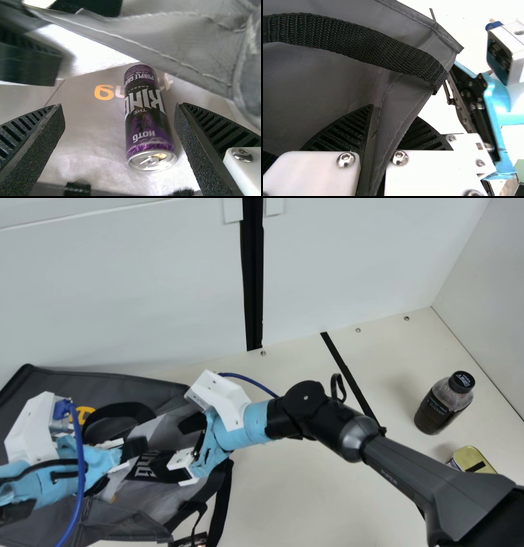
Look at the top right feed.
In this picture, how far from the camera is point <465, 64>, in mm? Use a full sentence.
The depth of point <465, 64> is 606 mm.

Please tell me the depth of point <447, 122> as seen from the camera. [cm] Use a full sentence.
The range from the camera to point <447, 122> is 47.0 cm.

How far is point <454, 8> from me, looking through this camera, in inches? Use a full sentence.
The camera is separated from point <454, 8> by 25.4 in.

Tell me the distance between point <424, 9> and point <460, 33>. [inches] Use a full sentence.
distance from point <424, 9> to point <460, 33> is roughly 8.0 in

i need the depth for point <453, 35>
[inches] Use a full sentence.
Along the camera's viewing axis, point <453, 35> is 23.7 in out.

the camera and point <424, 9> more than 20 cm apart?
yes

